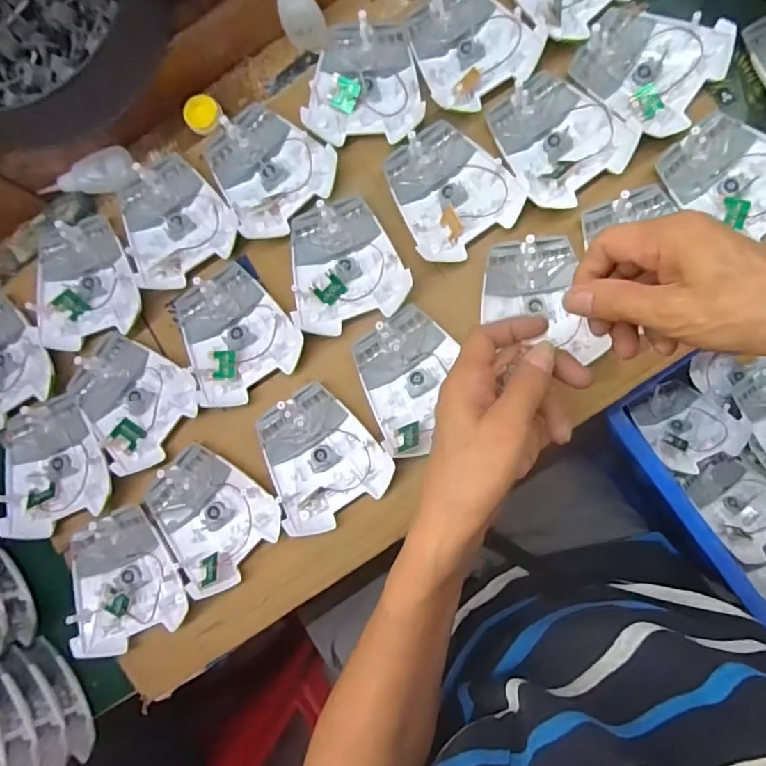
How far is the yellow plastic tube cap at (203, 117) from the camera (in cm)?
46.4
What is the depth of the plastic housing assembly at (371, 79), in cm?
44.0
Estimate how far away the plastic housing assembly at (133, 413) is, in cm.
44.5
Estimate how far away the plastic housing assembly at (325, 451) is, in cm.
42.7
